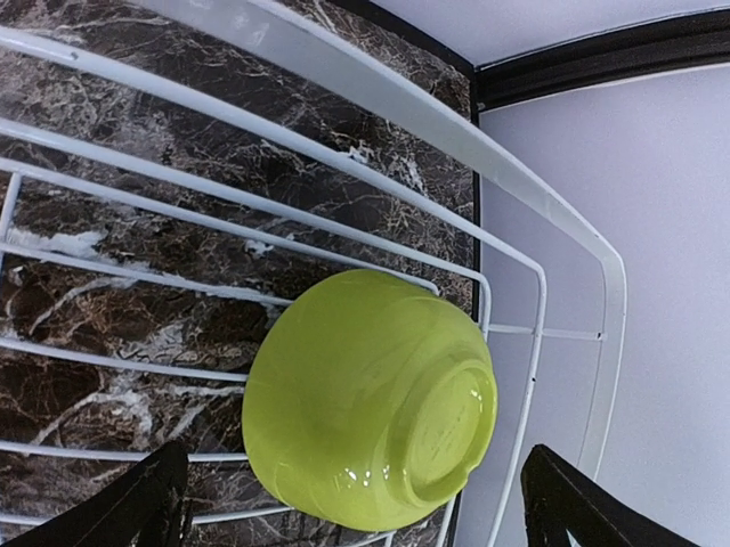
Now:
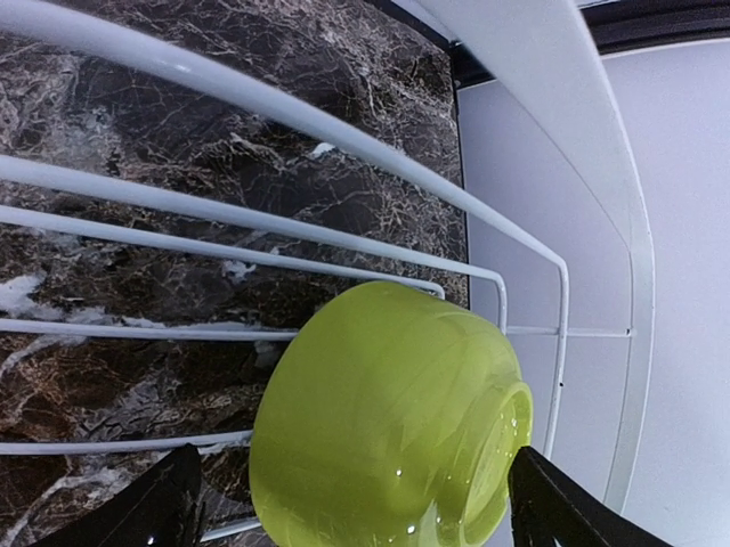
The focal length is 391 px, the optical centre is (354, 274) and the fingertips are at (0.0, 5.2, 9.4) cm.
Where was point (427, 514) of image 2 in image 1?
[375, 459]
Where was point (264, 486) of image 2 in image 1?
[253, 426]
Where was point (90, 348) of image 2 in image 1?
[134, 292]
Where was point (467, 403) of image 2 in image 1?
[421, 369]
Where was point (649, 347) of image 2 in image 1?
[619, 350]
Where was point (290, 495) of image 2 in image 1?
[272, 437]
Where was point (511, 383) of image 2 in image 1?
[465, 359]
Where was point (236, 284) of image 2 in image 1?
[256, 259]
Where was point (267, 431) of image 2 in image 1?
[258, 378]
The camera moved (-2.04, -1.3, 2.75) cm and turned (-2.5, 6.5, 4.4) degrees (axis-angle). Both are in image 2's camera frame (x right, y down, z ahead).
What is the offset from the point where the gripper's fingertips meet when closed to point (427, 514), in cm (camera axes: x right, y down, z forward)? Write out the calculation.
Same point in image 1: (375, 459)
Lens distortion: too large to triangulate
Depth ≈ 8.2 cm
Right of the camera ≈ 1.8 cm
Down from the camera ≈ 5.8 cm
Offset = (right, down, depth) - fingertips = (1.8, 5.8, 8.2) - (0.0, 5.2, 9.4) = (1.8, 0.6, -1.2) cm
Is that point where the fingertips would close? yes
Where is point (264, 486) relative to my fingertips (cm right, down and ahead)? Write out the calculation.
Same point in image 1: (253, 426)
Lens distortion: too large to triangulate
Depth ≈ 9.5 cm
Right of the camera ≈ -2.5 cm
Down from the camera ≈ 5.8 cm
Offset = (right, down, depth) - fingertips = (-2.5, 5.8, 9.5) - (0.0, 5.2, 9.4) = (-2.5, 0.6, 0.1) cm
Is that point where the fingertips would close? maybe
